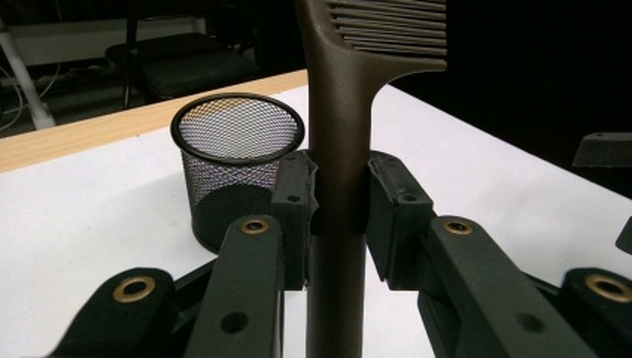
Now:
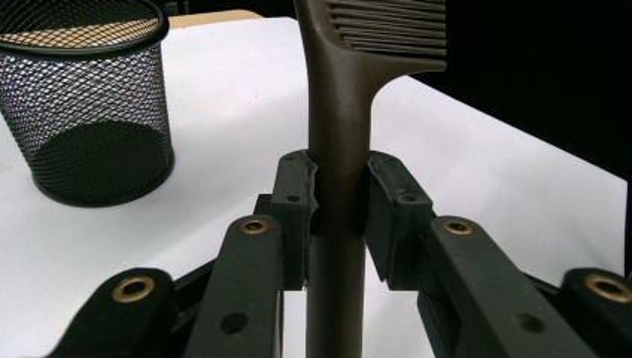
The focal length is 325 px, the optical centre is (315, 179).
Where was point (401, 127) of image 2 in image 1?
[476, 185]
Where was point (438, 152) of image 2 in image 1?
[514, 211]
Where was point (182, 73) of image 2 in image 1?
hidden
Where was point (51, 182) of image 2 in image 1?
[210, 239]
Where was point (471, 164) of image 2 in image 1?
[548, 223]
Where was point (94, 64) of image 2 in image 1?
[264, 166]
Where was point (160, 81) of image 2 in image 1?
hidden
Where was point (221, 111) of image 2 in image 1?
hidden
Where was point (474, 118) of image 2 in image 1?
[549, 173]
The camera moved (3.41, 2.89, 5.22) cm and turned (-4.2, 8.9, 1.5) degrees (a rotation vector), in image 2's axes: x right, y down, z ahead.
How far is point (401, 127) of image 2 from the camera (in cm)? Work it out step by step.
In image 1: (476, 185)
Lens distortion: small
Without the rotation = (476, 185) rotated by (4.2, -8.9, -1.5) degrees = (417, 158)
Shift in y = 158 − 127 = 31 px
Pixels from centre = 158 − 179 = -21 px
Depth = (focal length × move down − pixels from centre × move ahead) ÷ shift = (325 × 2.89 − (-21) × 5.22) ÷ 31 = (939.25 − (-109.62)) ÷ 31 = 1048.87 ÷ 31 = 33.8 cm
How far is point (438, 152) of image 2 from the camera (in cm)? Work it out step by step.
In image 1: (514, 211)
Lens distortion: small
Without the rotation = (514, 211) rotated by (4.2, -8.9, -1.5) degrees = (450, 181)
Shift in y = 181 − 152 = 29 px
Pixels from centre = 181 − 179 = 2 px
Depth = (focal length × move down − pixels from centre × move ahead) ÷ shift = (325 × 2.89 − 2 × 5.22) ÷ 29 = (939.25 − 10.44) ÷ 29 = 928.81 ÷ 29 = 32.0 cm
